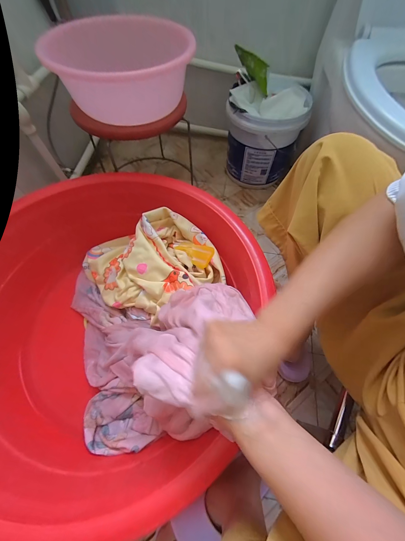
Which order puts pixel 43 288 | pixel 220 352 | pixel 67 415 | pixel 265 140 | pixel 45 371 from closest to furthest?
1. pixel 220 352
2. pixel 67 415
3. pixel 45 371
4. pixel 43 288
5. pixel 265 140

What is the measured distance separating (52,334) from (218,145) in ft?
3.106

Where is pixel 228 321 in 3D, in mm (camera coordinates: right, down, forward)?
(31, 62, 262)

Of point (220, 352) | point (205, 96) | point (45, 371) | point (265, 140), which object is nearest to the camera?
point (220, 352)

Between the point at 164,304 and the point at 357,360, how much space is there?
14.01 inches

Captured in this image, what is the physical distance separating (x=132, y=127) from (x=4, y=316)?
558 mm

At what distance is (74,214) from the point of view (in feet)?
1.927

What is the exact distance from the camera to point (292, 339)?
0.244m

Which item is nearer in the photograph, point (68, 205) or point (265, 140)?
point (68, 205)

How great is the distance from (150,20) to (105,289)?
660 mm

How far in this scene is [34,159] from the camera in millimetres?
682

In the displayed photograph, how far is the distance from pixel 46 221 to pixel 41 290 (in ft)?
0.614

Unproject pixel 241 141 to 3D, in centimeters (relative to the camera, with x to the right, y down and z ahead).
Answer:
(12.5, -41.7, 70.6)

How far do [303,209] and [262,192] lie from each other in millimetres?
587

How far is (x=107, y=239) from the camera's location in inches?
25.97

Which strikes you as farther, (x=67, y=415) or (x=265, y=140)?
(x=265, y=140)

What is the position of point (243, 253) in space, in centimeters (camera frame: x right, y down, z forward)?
(9.3, -3.7, 49.0)

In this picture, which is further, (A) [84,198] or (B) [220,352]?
(A) [84,198]

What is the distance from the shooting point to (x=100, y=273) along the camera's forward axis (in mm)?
588

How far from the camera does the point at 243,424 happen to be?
0.704ft

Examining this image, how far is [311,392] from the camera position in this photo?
1.749ft

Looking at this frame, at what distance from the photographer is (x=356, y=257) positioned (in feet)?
0.856

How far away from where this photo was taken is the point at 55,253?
24.00 inches
